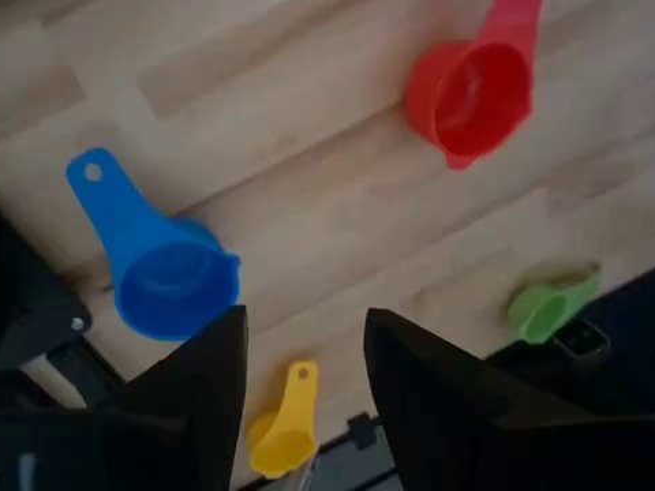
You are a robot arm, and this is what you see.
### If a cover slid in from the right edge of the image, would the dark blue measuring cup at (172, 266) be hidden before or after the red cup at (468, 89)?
After

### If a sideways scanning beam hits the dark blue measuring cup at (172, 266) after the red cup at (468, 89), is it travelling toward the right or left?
Left

